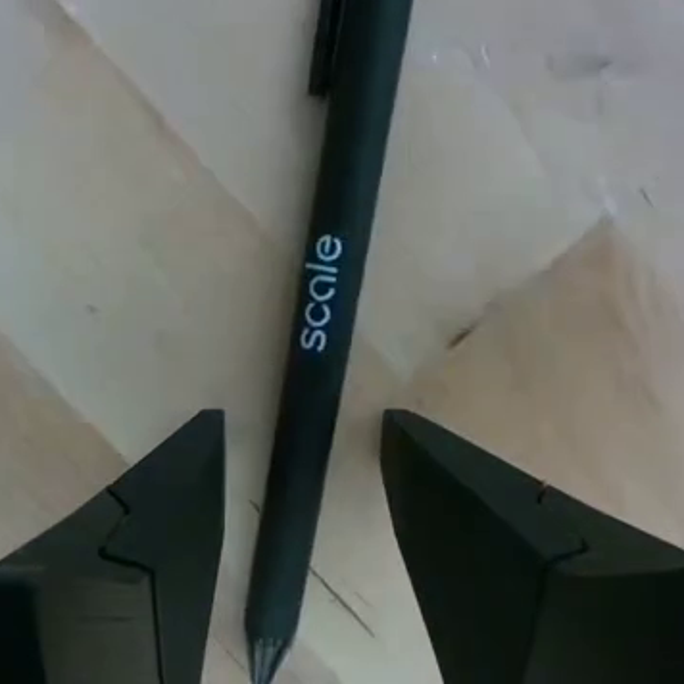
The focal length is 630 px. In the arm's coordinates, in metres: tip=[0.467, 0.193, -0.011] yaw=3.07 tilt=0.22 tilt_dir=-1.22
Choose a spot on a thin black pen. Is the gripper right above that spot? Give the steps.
Thin black pen: pixel (316, 298)
Where the gripper would land: (315, 443)
Gap right in the image ~ -0.001 m
Gap up in the image ~ 0.026 m
Image right, in the arm's axes = (cos(yaw), sin(yaw)) = (cos(3.07), sin(3.07)) = (-0.997, 0.072)
Image up, in the arm's axes = (-sin(yaw), cos(yaw)) = (-0.072, -0.997)
Move = gap right * image right + gap up * image up = -0.001 * (-0.997, 0.072) + 0.026 * (-0.072, -0.997) = (-0.001, -0.026) m
Goal = tip + move = (0.467, 0.193) + (-0.001, -0.026) = (0.466, 0.167) m
Distance to move = sqrt((-0.001)**2 + (-0.026)**2) = 0.026 m
Lined up (within 0.02 m)? 0.026 >= 0.02, so no
